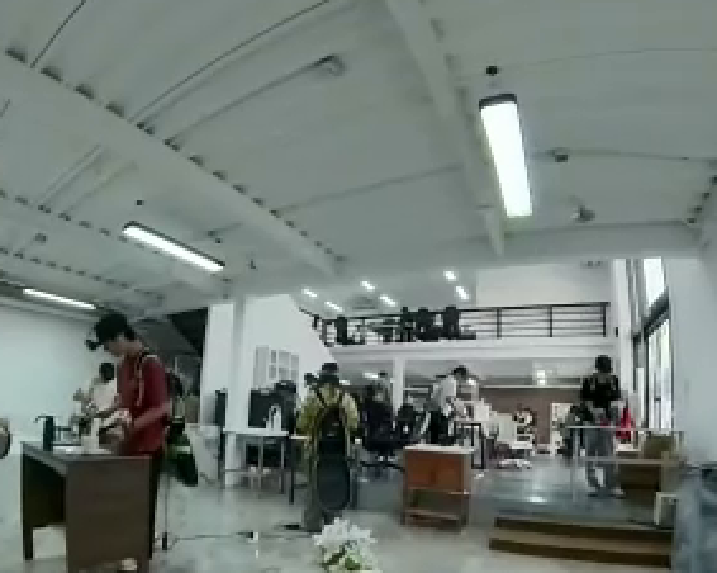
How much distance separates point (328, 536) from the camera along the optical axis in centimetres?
86.3

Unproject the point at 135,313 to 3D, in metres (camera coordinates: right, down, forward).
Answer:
(-3.656, 0.297, 5.823)

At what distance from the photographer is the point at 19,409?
14.039ft

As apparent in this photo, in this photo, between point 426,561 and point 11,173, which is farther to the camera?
point 11,173

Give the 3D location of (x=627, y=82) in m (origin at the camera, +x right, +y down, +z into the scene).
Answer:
(1.489, -1.233, 1.927)

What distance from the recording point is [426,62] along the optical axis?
1883mm

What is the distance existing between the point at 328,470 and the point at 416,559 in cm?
100.8

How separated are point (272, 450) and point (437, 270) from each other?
9.632 ft

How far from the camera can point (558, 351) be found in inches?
204.70

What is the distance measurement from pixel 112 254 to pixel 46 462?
3630 mm

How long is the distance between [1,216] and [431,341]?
5.73 metres

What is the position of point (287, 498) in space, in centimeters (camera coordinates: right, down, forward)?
(-82.3, 239.5, 389.0)

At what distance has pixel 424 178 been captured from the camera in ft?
10.26

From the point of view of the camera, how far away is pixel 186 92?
7.358ft

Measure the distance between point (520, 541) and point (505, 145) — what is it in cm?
280.3

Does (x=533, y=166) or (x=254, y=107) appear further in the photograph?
(x=533, y=166)

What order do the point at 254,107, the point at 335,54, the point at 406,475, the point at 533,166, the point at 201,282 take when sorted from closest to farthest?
1. the point at 335,54
2. the point at 254,107
3. the point at 533,166
4. the point at 406,475
5. the point at 201,282

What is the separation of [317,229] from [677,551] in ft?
13.62

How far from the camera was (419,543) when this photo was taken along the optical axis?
2588 millimetres

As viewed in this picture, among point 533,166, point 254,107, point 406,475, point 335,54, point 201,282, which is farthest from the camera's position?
point 201,282

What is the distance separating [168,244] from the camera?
11.789 ft

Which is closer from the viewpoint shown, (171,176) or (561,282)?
(171,176)

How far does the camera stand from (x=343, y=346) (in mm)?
5807
